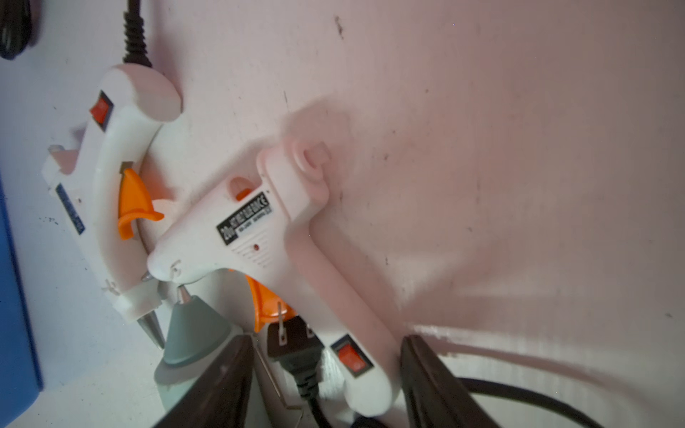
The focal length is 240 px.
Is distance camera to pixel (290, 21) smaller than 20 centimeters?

Yes

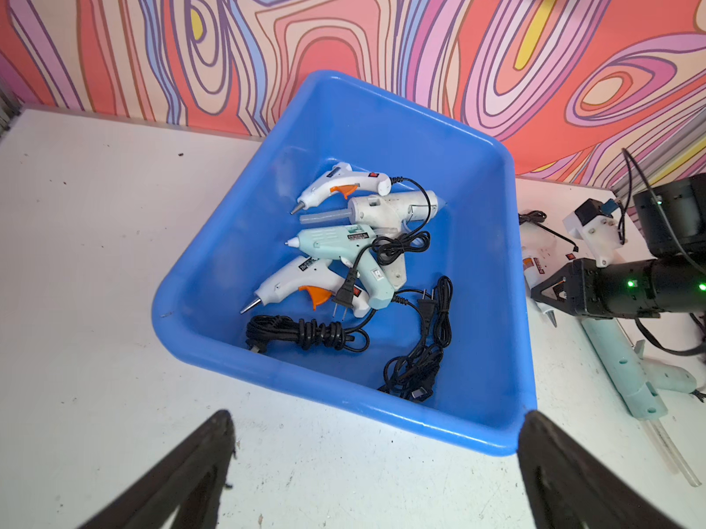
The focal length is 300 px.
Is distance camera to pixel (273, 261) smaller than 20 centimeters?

No

